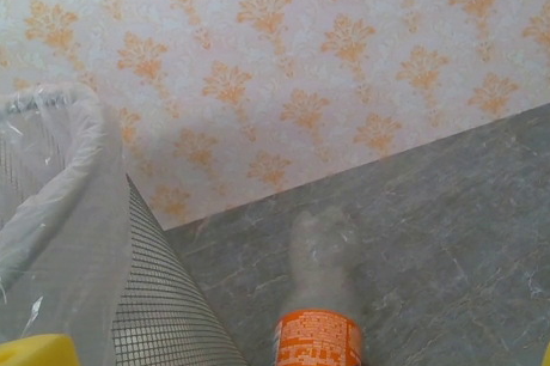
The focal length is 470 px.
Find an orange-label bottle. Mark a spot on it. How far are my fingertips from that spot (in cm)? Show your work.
Where the fingertips would meet: pixel (310, 357), depth ~ 9.3 cm
Orange-label bottle: pixel (318, 340), depth ~ 33.9 cm
Ahead = object depth - fingertip depth = 33.9 - 9.3 = 24.6 cm
Right of the fingertips ~ 0.7 cm
Down from the fingertips ~ 8.0 cm
Distance = sqrt(ahead**2 + right**2 + down**2) = sqrt(24.6**2 + 0.7**2 + 8.0**2) = 25.9 cm
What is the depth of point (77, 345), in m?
0.173
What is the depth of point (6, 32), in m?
0.483
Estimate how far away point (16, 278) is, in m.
0.157
